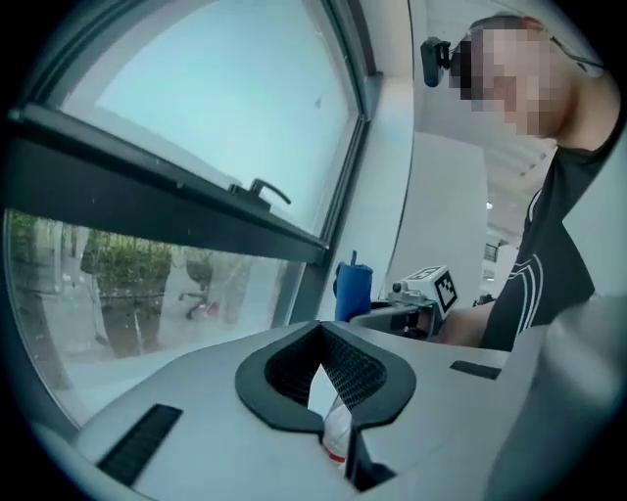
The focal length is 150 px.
[request] Tell me how much more distant the surface at (x=436, y=147) is than the surface at (x=232, y=344). (in millimetres) No need to be exact.
[reply] around 513 mm
[request] Which is closer to where the photo was taken from, the surface at (x=204, y=144) or the surface at (x=292, y=220)?
[reply] the surface at (x=204, y=144)
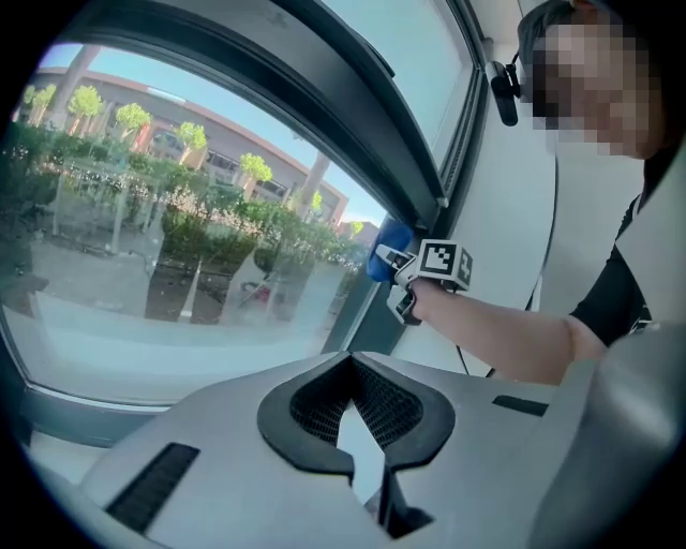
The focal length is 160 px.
[request] Tell me how much more distant the surface at (x=287, y=358) is than the surface at (x=259, y=320). (in millimetres) No need to be exact.
[reply] around 103 mm
[request] Which is closer to where the photo was taken from, the surface at (x=276, y=149) or the surface at (x=432, y=206)?
[reply] the surface at (x=276, y=149)
